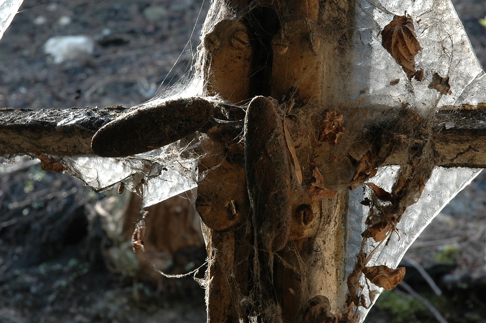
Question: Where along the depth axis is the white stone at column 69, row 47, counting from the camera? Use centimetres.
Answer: 187.8 centimetres

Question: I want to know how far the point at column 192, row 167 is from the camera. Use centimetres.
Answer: 72.9 centimetres

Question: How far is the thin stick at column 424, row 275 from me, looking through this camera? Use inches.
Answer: 56.7 inches

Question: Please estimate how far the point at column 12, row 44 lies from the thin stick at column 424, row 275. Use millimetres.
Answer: 1198 millimetres

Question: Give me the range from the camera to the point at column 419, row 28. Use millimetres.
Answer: 687 millimetres

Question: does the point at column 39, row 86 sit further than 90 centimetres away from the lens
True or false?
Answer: true

